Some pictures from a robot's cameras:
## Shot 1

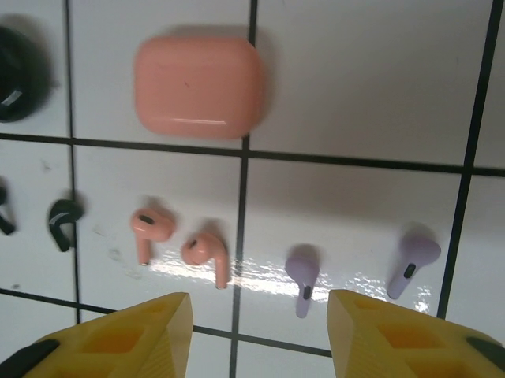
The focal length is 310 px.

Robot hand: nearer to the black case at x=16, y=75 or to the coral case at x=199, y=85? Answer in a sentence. My pick is the coral case.
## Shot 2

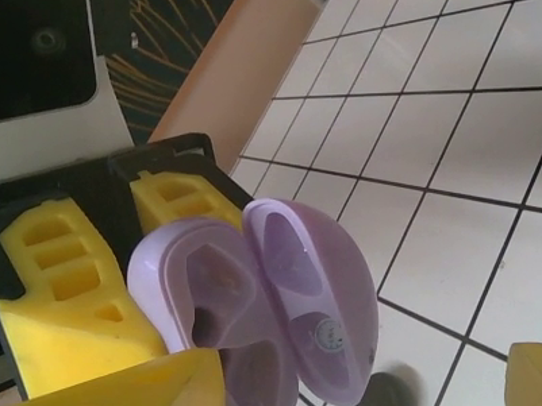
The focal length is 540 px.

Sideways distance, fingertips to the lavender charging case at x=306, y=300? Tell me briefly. 1.2 centimeters to the left.
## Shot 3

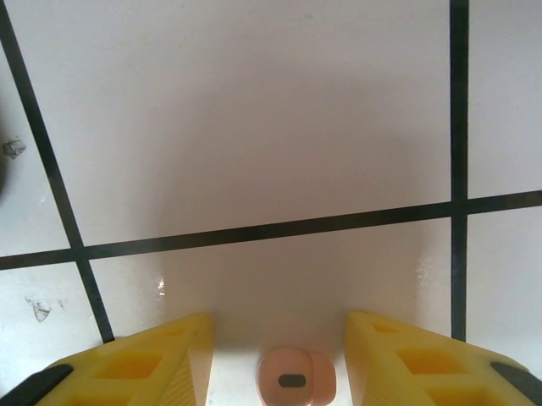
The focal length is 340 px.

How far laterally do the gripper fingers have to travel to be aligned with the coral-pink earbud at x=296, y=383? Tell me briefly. 0.5 centimeters to the right, more or less.
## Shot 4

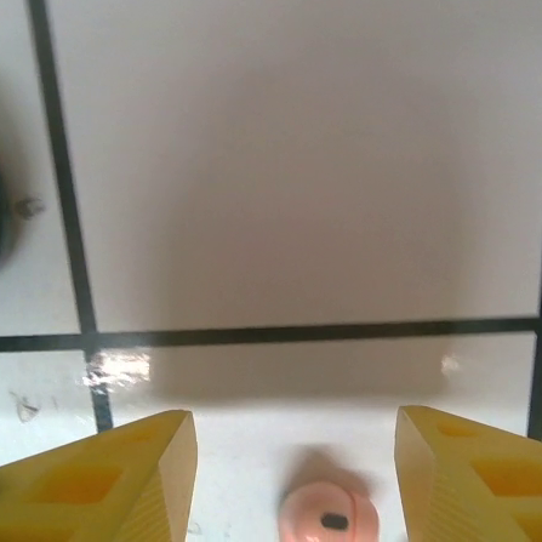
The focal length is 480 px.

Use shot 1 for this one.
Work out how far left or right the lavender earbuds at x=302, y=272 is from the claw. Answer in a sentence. That's 2.3 centimeters to the right.
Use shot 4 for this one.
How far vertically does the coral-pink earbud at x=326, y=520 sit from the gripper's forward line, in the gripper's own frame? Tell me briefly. Looks like 3.2 centimeters down.
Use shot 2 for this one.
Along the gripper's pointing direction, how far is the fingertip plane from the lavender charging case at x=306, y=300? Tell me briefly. 1.9 centimeters in the pointing direction.
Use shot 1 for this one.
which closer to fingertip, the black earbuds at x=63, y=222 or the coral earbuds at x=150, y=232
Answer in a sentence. Go with the coral earbuds.
